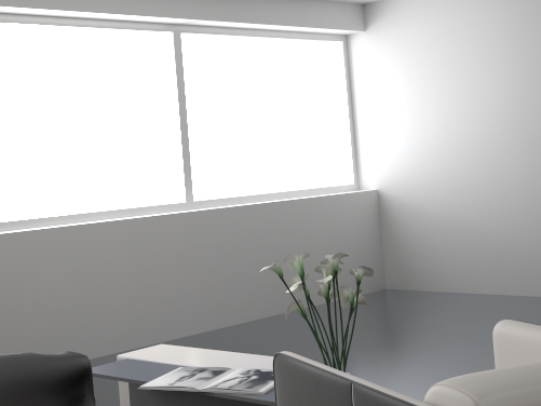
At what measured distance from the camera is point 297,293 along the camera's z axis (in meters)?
7.63

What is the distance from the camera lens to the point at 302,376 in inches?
98.0

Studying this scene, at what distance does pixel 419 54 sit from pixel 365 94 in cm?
64

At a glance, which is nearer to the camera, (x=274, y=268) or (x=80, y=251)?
(x=274, y=268)

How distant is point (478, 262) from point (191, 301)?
2.48m

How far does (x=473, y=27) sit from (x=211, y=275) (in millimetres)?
2915

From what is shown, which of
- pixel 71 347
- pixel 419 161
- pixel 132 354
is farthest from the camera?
pixel 419 161

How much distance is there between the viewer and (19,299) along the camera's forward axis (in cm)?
573

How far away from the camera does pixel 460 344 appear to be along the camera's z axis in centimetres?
590

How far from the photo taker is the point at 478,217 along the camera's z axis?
25.7 feet

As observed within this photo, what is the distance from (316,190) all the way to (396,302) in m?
1.17

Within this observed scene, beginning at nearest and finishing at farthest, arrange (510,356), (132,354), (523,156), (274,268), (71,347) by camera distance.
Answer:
(510,356) < (274,268) < (132,354) < (71,347) < (523,156)

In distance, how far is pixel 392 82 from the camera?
325 inches

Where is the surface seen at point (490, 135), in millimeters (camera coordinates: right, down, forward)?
(1727, -540, 7696)

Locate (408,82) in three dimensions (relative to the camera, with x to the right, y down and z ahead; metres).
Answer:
(1.16, -1.02, 8.16)

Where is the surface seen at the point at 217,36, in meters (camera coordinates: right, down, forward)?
(-0.42, -1.31, 7.42)

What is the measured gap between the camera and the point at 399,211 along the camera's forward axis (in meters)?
8.33

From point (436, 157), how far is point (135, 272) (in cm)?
293

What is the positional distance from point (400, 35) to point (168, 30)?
2212mm

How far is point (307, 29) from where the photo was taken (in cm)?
796

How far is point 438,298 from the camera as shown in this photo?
7.77 metres

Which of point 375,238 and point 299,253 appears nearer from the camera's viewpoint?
point 299,253

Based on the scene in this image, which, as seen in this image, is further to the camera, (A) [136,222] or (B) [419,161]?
(B) [419,161]
